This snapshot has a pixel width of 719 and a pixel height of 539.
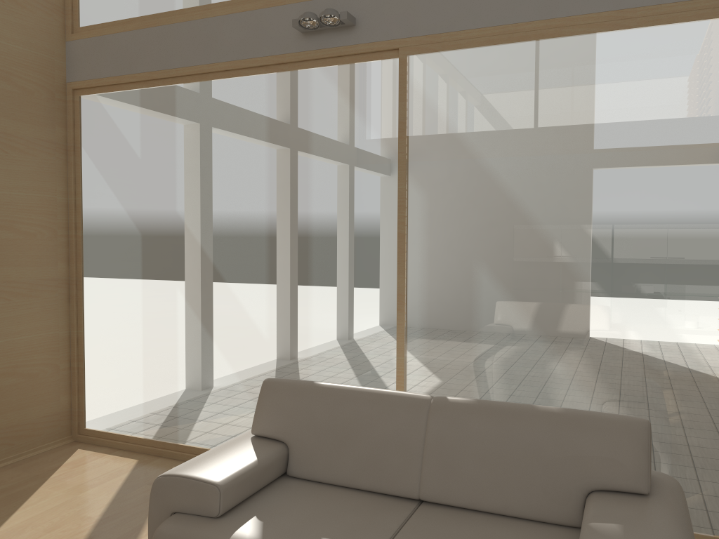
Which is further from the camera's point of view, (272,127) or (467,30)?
(272,127)

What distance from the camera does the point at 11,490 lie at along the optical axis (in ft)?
12.5

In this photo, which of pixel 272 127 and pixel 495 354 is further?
pixel 272 127

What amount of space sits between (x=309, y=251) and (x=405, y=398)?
1.39 meters

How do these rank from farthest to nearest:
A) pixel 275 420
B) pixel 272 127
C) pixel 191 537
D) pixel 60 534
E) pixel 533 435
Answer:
pixel 272 127, pixel 60 534, pixel 275 420, pixel 533 435, pixel 191 537

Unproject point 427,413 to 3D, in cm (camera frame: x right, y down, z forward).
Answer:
(30, 63, 274)

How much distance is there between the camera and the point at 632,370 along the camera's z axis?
316cm

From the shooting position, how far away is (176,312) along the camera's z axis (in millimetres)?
4338

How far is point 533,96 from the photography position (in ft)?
10.8

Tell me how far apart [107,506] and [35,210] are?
2140 mm

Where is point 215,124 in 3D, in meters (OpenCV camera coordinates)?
(-0.96, -0.97, 4.15)

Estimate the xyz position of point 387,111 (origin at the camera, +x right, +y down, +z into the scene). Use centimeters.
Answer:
(17, -93, 366)

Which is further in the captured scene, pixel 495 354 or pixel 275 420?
pixel 495 354

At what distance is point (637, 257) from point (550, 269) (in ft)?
1.40

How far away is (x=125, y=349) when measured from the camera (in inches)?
179

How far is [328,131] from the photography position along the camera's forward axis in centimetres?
382

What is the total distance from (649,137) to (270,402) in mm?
2283

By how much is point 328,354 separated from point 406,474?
131cm

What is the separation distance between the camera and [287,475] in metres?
2.94

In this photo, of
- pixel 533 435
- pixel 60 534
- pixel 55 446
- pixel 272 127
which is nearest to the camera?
pixel 533 435

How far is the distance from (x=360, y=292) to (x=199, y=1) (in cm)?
224

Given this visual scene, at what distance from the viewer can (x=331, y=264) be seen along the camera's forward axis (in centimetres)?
384

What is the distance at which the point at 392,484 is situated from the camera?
8.81 ft
